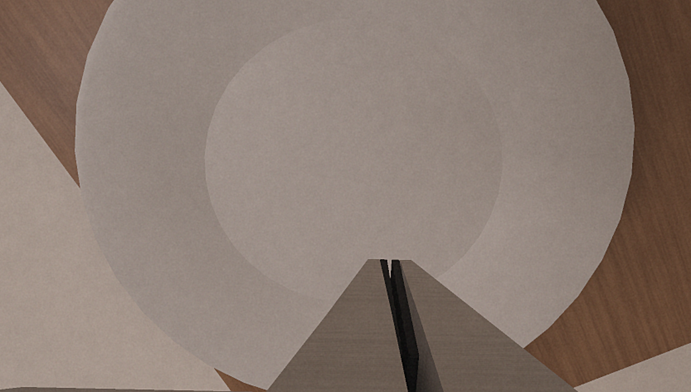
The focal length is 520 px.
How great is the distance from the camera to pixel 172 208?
0.703ft

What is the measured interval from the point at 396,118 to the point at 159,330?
15.2cm

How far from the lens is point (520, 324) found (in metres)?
0.23

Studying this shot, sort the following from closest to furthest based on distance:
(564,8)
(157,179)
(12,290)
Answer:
(564,8), (157,179), (12,290)

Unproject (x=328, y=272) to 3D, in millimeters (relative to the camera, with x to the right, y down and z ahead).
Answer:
(-7, 34, 231)

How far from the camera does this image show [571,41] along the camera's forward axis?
18.5 cm

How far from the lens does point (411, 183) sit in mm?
216

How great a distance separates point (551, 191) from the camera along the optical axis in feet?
0.69

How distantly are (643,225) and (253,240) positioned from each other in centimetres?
17.1

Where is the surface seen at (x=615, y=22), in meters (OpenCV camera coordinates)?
(0.103, -0.066, 0.197)

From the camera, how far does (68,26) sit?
198 mm

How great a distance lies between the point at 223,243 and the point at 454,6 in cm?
13.4

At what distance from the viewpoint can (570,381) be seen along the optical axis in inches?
10.12

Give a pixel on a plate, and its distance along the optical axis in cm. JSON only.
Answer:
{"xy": [349, 157], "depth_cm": 21.2}

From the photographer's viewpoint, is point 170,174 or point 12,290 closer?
point 170,174

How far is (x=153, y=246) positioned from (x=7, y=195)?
0.230 feet

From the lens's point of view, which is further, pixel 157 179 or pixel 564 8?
pixel 157 179

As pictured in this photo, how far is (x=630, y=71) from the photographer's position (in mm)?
203
